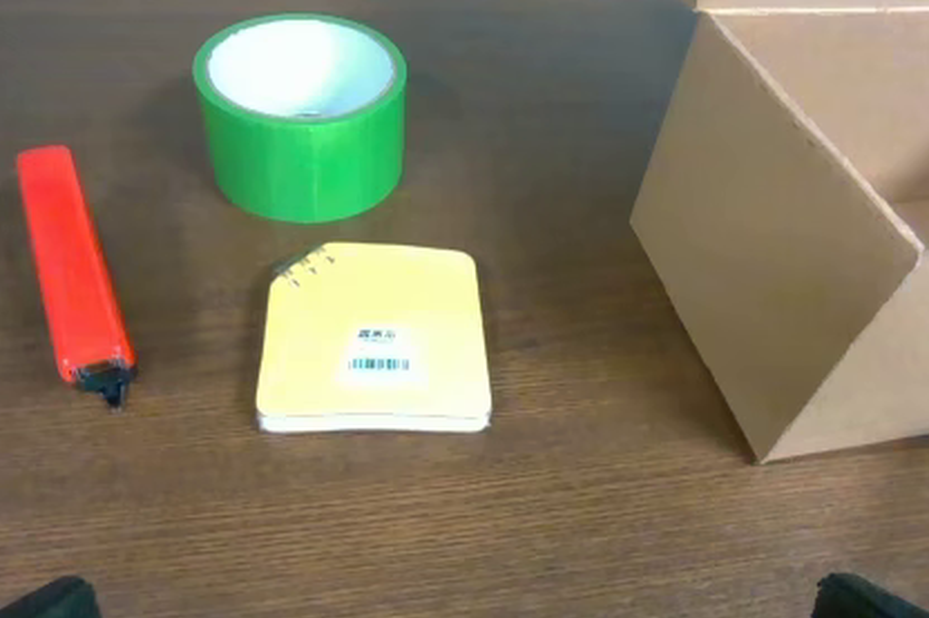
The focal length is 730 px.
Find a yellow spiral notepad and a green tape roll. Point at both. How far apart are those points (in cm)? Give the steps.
Yellow spiral notepad: pixel (371, 355), depth ~ 25.7 cm
Green tape roll: pixel (298, 74), depth ~ 33.9 cm
Gap across the image ~ 14.0 cm
Depth gap = 33.9 - 25.7 = 8.2 cm
Total distance = sqrt(gap across the image**2 + depth gap**2) = sqrt(14.0**2 + 8.2**2) = 16.2 cm
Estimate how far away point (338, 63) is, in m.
0.334
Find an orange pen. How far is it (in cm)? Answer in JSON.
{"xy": [94, 355], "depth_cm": 22.8}
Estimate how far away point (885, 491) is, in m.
0.258
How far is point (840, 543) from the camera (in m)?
0.244
